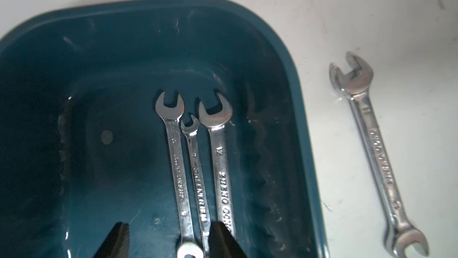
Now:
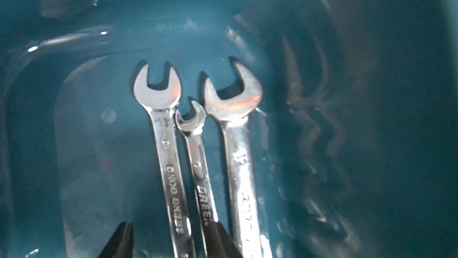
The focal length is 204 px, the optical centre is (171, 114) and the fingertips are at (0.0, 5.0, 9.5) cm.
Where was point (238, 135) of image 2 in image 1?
[219, 136]
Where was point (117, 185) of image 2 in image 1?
[141, 167]
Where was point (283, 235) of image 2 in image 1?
[244, 199]
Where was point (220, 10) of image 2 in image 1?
[207, 61]
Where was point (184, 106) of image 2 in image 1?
[186, 118]
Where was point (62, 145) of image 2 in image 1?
[106, 141]
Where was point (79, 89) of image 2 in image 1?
[118, 106]
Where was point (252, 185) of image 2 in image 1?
[227, 168]
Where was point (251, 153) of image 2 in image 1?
[226, 147]
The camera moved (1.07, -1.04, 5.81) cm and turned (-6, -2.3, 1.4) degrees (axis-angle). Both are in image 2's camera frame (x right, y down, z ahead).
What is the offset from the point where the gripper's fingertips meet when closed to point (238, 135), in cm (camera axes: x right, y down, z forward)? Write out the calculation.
In image 1: (219, 136)
Lens distortion: small
With the camera's turn undone = (219, 136) rotated by (6, 2.3, -1.4) degrees = (228, 113)
Disparity in y = 113 - 135 = -22 px
Pixels from centre = 113 - 114 = -1 px
Depth = (focal length · move down - pixels from centre · move ahead) / disparity = (204 · (-1.04) - (-1) · 5.81) / (-22) = (-212.16 - (-5.81)) / (-22) = -206.35 / (-22) = 9.4 cm
Right of the camera = (x - centre x) · depth / focal length = (238 - 171) · 9.4 / 204 = 3.1 cm
Down from the camera = (y - centre y) · depth / focal length = (135 - 114) · 9.4 / 204 = 1.0 cm
From the fingertips = (right, down, depth) - fingertips = (3.1, 1.0, 9.4) - (0.0, 5.0, 9.5) = (3.1, -4.0, -0.1) cm
If I closed now, would that point be between the fingertips? no
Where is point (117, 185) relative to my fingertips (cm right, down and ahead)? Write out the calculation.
In image 1: (141, 167)
Lens distortion: small
With the camera's turn undone = (141, 167) rotated by (6, 2.3, -1.4) degrees = (151, 145)
Disparity in y = 145 - 185 = -40 px
Pixels from centre = 145 - 114 = 31 px
Depth = (focal length · move down - pixels from centre · move ahead) / disparity = (204 · (-1.04) - 31 · 5.81) / (-40) = (-212.16 - 180.11) / (-40) = -392.27 / (-40) = 9.8 cm
Right of the camera ≈ -2.6 cm
Down from the camera ≈ 3.2 cm
From the fingertips = (right, down, depth) - fingertips = (-2.6, 3.2, 9.8) - (0.0, 5.0, 9.5) = (-2.6, -1.8, 0.3) cm
If I closed now, would that point be between the fingertips? maybe
